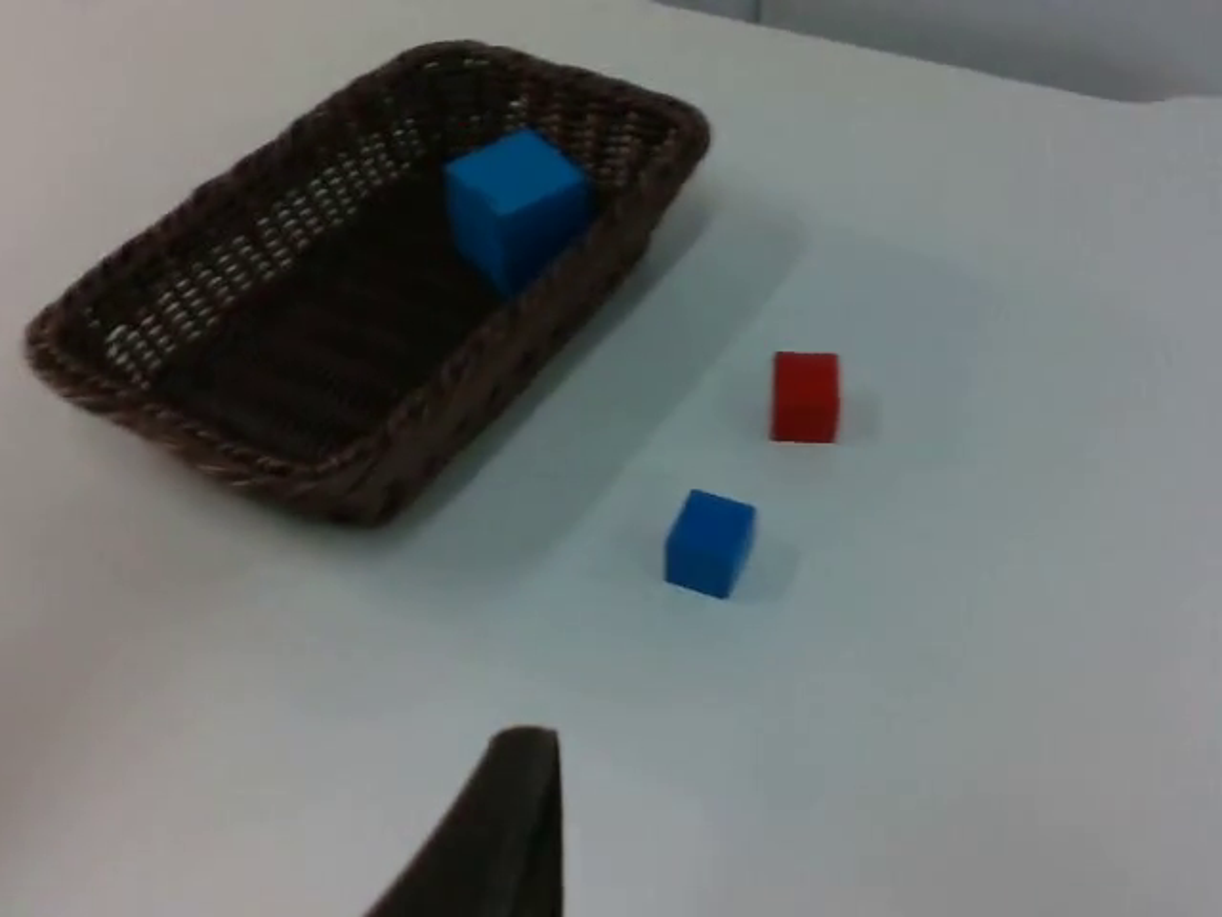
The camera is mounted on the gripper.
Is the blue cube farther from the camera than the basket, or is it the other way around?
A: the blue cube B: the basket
A

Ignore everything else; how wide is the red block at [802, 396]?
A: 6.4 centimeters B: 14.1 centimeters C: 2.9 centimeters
C

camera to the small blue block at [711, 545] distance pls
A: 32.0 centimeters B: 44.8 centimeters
B

